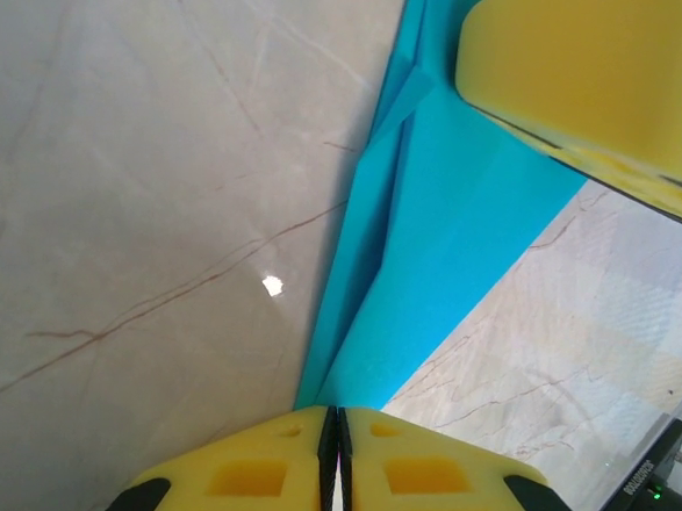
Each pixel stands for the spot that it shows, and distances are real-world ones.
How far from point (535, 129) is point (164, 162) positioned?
56 millimetres

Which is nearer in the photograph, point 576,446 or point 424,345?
point 424,345

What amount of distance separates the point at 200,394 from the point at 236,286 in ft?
0.060

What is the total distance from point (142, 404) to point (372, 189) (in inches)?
1.95

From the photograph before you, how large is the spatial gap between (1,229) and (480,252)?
0.302 ft

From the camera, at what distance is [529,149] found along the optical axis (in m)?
0.106

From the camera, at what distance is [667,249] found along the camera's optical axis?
21.6 cm

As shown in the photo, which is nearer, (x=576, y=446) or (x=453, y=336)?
(x=453, y=336)

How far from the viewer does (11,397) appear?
53mm

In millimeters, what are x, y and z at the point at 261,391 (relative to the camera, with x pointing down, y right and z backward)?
(24, -14, -79)

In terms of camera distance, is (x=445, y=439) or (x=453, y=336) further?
(x=453, y=336)

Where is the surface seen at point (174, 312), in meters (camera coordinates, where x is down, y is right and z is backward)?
(0.008, -0.023, -0.064)

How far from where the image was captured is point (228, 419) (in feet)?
0.250

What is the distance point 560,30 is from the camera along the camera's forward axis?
64mm

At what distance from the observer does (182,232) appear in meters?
0.061

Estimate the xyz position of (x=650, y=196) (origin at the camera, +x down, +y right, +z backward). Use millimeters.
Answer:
(-12, 62, -92)

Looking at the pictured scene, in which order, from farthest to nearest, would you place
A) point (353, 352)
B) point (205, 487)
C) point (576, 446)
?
1. point (576, 446)
2. point (353, 352)
3. point (205, 487)

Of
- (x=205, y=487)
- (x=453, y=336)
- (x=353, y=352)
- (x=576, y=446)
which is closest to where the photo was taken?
(x=205, y=487)

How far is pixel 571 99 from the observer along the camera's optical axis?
0.064m

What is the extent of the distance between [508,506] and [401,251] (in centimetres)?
4.7

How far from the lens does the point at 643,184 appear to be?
0.076 meters

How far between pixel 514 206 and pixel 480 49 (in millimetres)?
47

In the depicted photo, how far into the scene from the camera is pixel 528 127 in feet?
0.244
